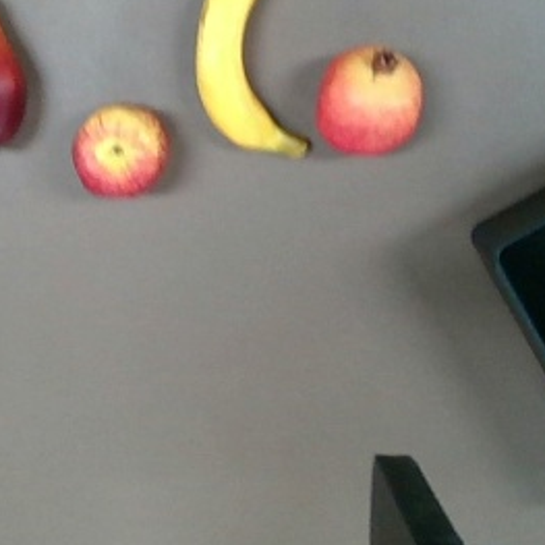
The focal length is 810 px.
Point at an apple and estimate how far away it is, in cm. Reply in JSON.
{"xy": [369, 100], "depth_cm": 55.5}
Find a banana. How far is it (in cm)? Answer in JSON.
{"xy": [231, 102], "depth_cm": 59.9}
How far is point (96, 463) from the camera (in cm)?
69.0
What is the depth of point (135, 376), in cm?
67.6
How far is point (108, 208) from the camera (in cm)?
66.0
